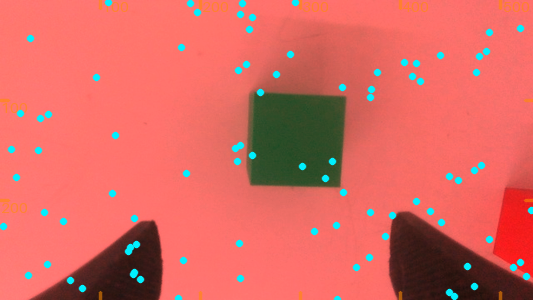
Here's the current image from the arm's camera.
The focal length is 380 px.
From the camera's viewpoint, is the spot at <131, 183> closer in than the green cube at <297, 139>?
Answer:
no
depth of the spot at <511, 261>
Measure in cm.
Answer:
26.1 cm
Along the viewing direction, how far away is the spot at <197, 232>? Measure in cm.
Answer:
25.6 cm
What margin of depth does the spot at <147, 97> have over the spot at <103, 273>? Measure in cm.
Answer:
15.8 cm
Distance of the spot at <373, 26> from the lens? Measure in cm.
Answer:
25.1 cm
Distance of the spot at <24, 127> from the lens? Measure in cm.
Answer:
23.8 cm
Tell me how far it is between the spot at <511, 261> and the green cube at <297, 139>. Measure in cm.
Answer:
18.3 cm
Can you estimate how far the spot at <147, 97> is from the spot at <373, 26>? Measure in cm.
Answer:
15.5 cm
